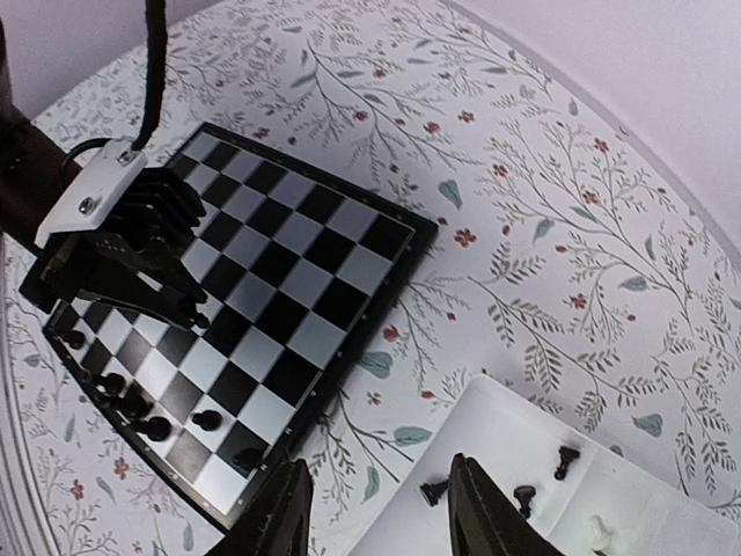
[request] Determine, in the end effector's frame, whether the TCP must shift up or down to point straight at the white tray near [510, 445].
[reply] down
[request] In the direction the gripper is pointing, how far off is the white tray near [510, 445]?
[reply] 11.0 centimeters
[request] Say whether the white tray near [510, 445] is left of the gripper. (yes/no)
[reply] no
